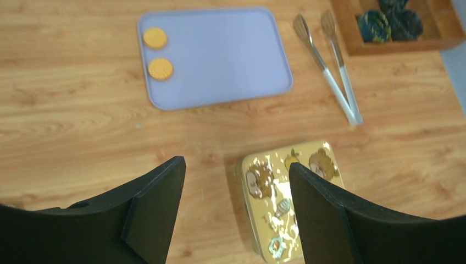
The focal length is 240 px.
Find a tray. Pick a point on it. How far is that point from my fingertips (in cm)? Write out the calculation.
Where the fingertips would meet: pixel (236, 164), depth ≈ 14.9 cm
Tray: pixel (223, 51), depth ≈ 51.8 cm
Ahead = object depth - fingertip depth = 51.8 - 14.9 = 36.9 cm
Right of the fingertips ≈ -2.8 cm
Down from the fingertips ≈ -19.9 cm
Straight-line distance = sqrt(ahead^2 + right^2 + down^2) = sqrt(36.9^2 + (-2.8)^2 + (-19.9)^2) = 42.0 cm
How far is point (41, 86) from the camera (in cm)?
42.7
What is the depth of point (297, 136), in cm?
50.9
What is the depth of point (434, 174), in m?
0.559
